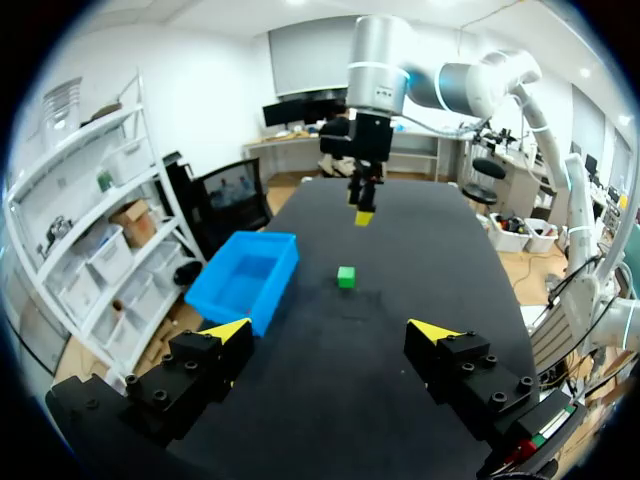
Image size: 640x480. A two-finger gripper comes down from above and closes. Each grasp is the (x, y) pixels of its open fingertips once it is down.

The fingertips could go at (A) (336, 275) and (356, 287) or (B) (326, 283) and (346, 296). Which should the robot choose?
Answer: A

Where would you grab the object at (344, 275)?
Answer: [[334, 280], [359, 280]]

